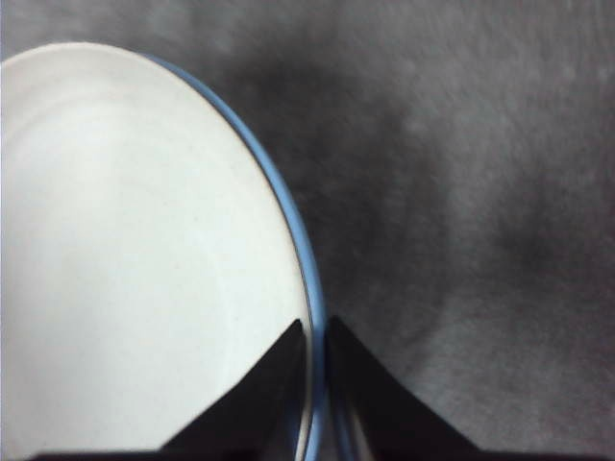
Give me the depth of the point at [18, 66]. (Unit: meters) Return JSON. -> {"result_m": 0.157}
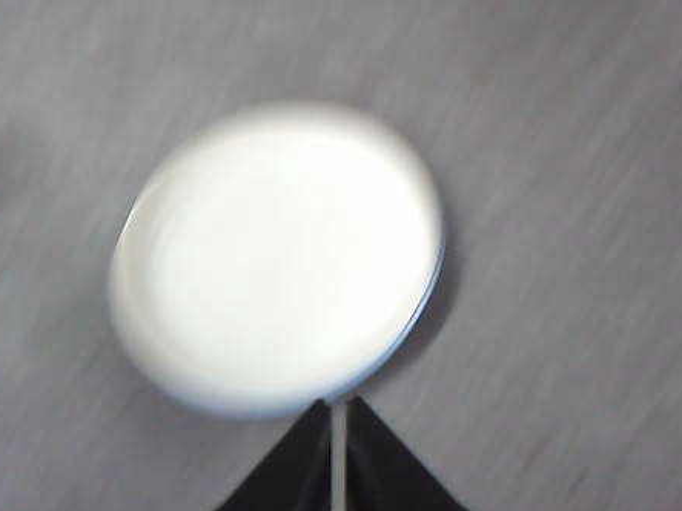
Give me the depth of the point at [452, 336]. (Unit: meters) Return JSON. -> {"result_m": 0.422}
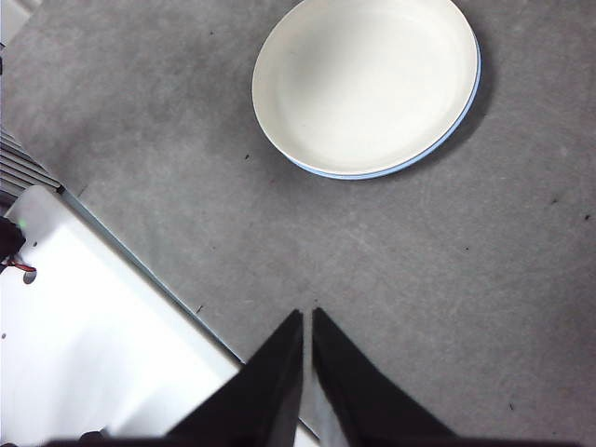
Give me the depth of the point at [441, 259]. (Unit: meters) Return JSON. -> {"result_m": 0.335}
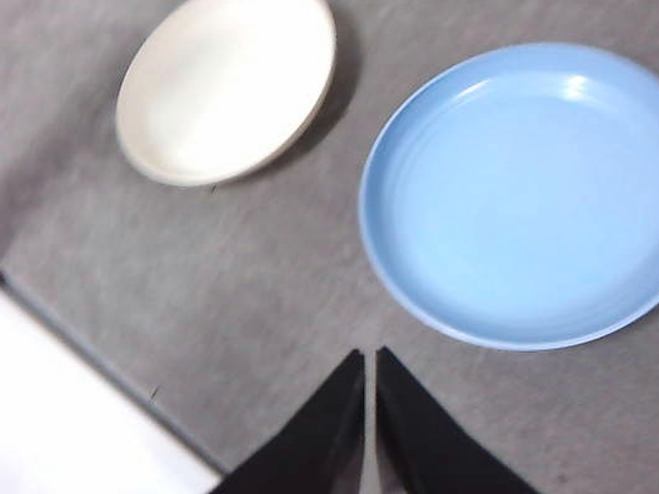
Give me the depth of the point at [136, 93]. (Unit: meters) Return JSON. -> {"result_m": 0.501}
